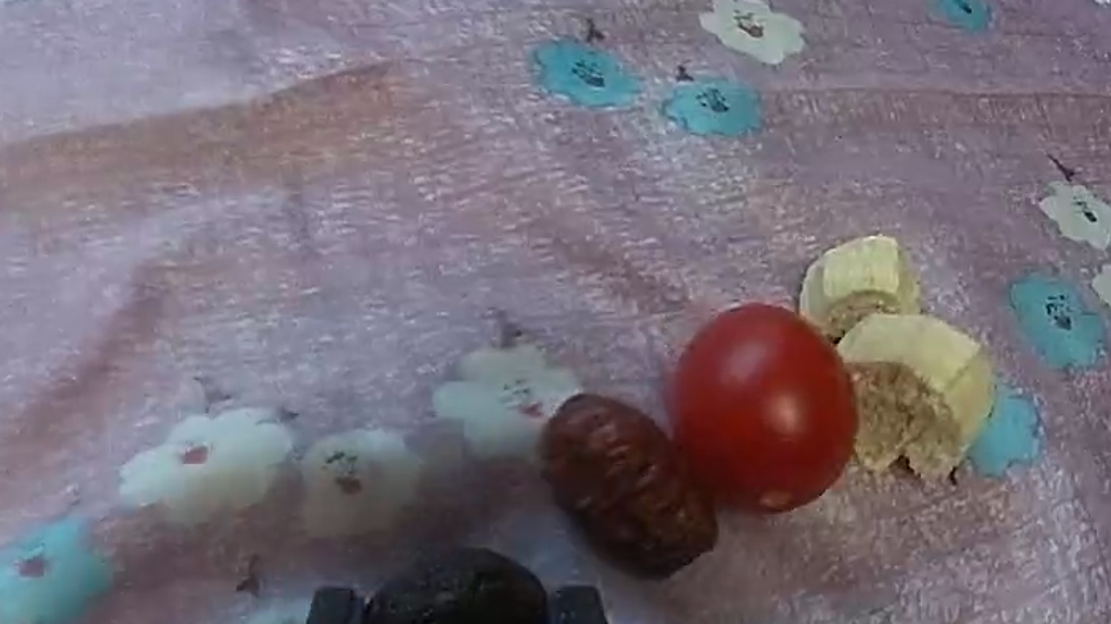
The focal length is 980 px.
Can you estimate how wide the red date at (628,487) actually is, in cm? Around 1.9 cm across.
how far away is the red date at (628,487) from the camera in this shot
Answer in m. Around 0.134 m.
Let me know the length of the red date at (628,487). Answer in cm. Roughly 3.0 cm.
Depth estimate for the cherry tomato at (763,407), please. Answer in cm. It's about 13.4 cm away.
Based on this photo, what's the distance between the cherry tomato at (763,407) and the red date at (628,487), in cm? roughly 2.3 cm
